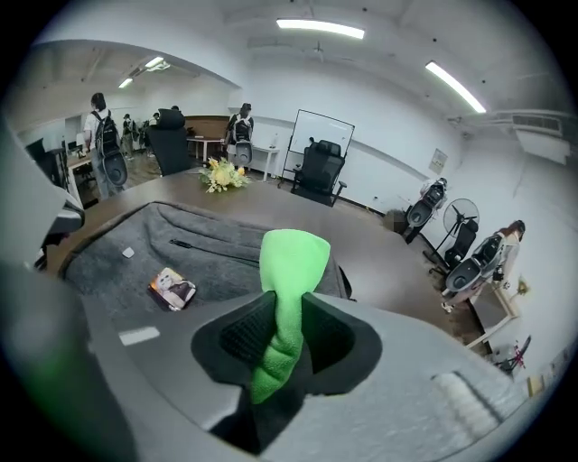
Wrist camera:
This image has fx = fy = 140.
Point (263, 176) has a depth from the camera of 333 centimeters.
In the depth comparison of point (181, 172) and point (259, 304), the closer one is point (259, 304).
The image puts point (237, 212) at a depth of 40 centimeters.
